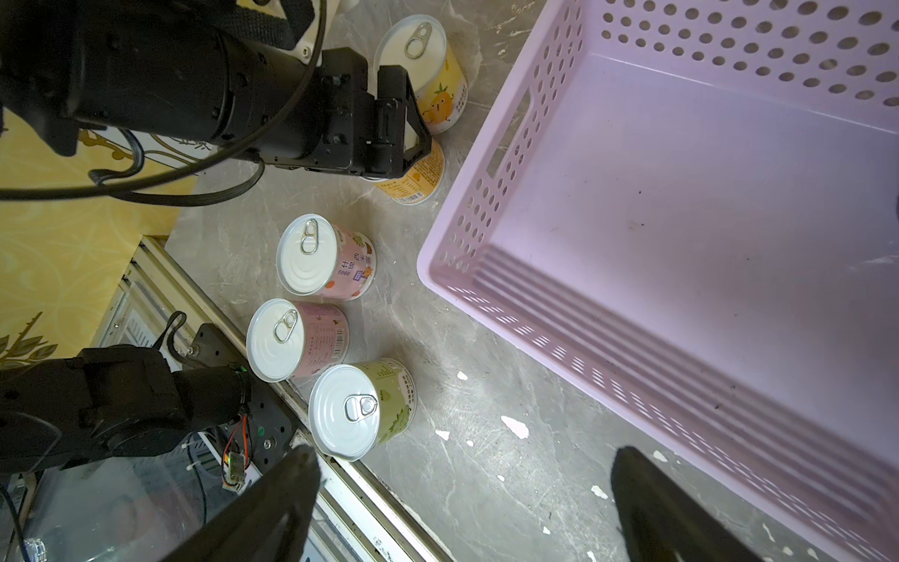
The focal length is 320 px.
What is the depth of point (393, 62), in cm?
30.1
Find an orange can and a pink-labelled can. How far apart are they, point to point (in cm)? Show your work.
Orange can: pixel (421, 181), depth ≈ 31.0 cm
Pink-labelled can: pixel (340, 262), depth ≈ 29.7 cm
Gap across the image ≈ 10.6 cm
Depth gap = 31.0 - 29.7 = 1.3 cm
Total distance = sqrt(gap across the image^2 + depth gap^2) = sqrt(10.6^2 + 1.3^2) = 10.7 cm
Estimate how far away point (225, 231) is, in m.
0.438
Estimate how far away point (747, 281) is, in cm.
23.6
